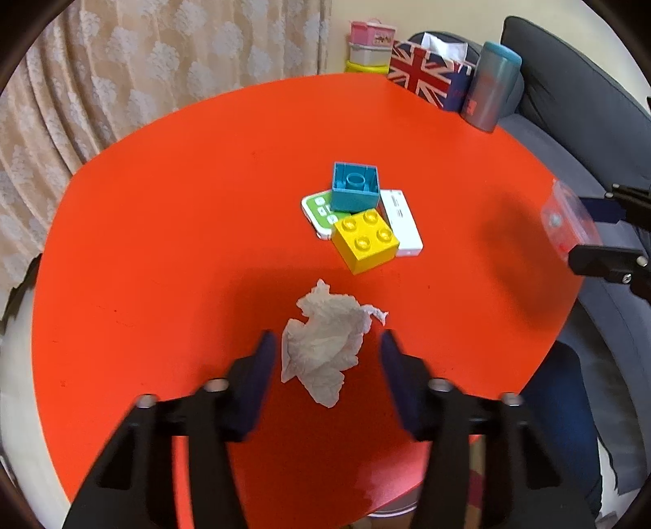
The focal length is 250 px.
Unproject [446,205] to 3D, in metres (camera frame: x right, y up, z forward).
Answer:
(0.102, 0.061, 0.194)

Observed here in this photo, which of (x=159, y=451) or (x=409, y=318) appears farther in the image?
(x=409, y=318)

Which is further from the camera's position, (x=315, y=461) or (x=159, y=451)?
(x=315, y=461)

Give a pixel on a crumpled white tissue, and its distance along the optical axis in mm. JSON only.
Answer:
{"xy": [326, 340], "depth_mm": 106}

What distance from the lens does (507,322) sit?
0.469 ft

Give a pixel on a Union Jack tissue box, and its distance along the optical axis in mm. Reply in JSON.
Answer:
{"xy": [427, 75], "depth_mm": 293}

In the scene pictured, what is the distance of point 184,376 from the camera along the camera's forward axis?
0.118 m

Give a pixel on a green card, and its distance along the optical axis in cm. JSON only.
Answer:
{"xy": [320, 212], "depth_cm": 17.0}

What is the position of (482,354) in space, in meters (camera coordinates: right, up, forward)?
(0.098, -0.050, 0.132)

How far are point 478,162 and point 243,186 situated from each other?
0.862 feet

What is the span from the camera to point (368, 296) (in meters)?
0.149

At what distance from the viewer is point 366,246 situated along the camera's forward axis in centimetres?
14.1

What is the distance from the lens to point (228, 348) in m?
0.129

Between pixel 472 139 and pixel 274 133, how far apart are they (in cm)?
26.7

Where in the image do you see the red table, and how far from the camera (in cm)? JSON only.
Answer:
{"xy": [183, 204], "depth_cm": 18.1}

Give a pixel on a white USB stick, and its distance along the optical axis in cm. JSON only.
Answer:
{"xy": [403, 224], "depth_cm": 16.8}

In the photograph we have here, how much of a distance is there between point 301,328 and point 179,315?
0.082 m

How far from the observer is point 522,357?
0.130 m

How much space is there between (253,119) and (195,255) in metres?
0.206

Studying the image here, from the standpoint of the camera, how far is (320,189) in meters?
0.193

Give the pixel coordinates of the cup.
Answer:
[568, 222]

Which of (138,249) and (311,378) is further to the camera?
(138,249)

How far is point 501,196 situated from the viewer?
0.212 m
